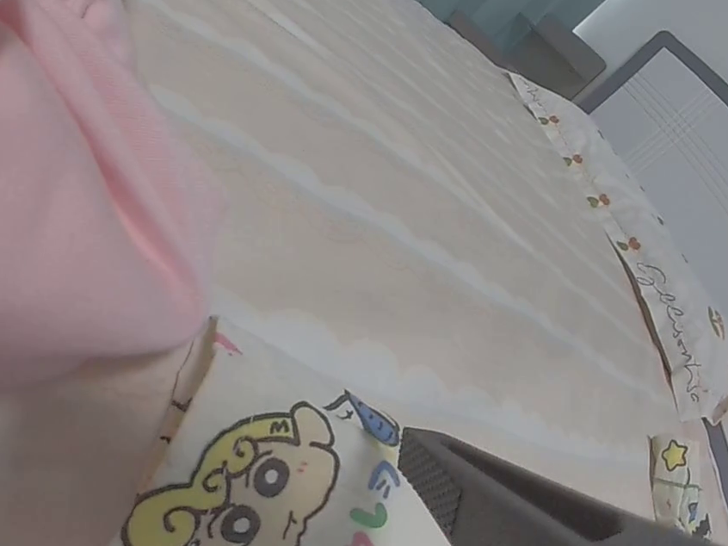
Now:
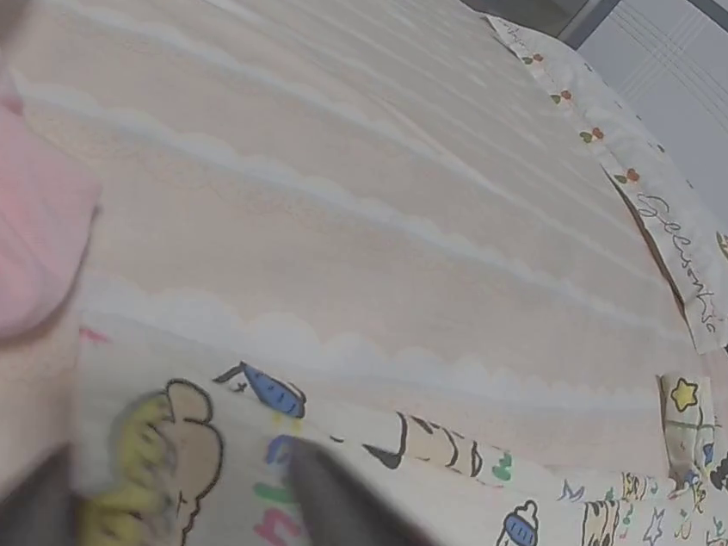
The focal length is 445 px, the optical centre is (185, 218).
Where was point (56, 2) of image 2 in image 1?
[148, 2]
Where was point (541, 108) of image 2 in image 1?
[555, 169]
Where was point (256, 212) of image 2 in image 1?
[341, 242]
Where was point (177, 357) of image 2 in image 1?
[293, 379]
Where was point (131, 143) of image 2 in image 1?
[230, 158]
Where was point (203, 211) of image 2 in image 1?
[298, 235]
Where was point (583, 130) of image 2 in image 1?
[590, 195]
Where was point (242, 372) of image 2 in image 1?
[347, 400]
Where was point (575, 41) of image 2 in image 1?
[588, 107]
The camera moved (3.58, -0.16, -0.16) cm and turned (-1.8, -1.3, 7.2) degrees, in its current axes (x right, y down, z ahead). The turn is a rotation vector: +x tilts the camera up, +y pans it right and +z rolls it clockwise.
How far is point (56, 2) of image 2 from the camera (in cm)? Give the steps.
Match in image 1: (148, 2)
Lens distortion: too large to triangulate
Estimated depth ≈ 20.1 cm
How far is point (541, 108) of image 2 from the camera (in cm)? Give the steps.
Match in image 1: (555, 169)
Lens distortion: too large to triangulate
Estimated depth ≈ 58.2 cm
